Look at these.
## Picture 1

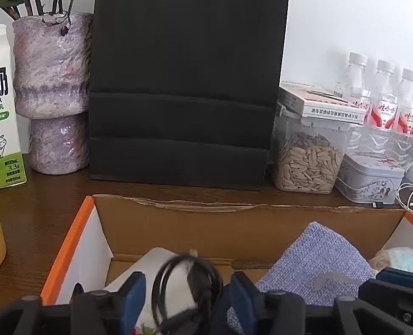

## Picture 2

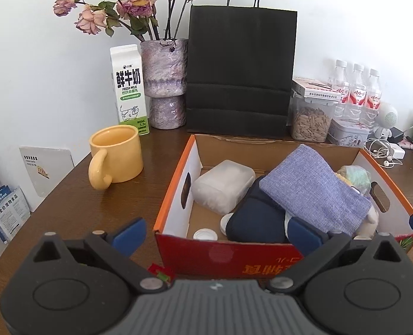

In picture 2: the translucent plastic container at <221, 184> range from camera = 30.9cm
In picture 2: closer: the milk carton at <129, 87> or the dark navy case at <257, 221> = the dark navy case
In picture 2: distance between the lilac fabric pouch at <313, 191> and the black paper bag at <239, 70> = 35.0cm
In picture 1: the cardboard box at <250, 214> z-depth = 27.9cm
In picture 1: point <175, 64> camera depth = 40.0cm
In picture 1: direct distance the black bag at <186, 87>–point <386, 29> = 40.1cm
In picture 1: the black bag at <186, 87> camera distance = 41.2cm
